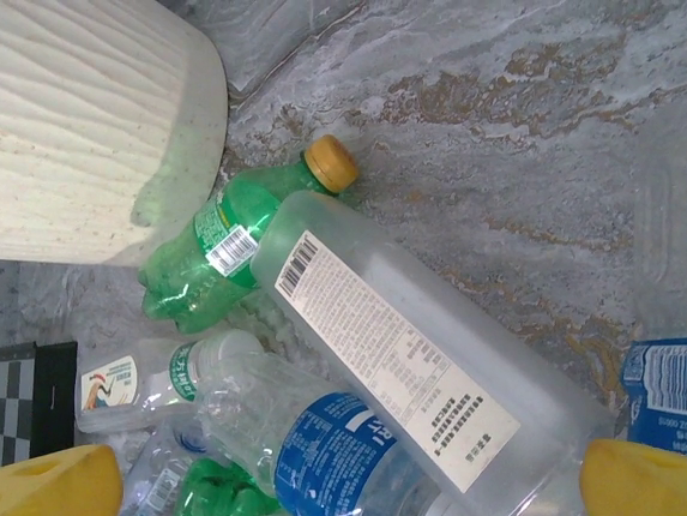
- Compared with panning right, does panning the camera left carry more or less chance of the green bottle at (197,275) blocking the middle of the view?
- More
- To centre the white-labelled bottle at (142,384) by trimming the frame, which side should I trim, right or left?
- Right
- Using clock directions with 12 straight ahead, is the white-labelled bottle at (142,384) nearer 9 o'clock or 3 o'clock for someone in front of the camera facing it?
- 3 o'clock
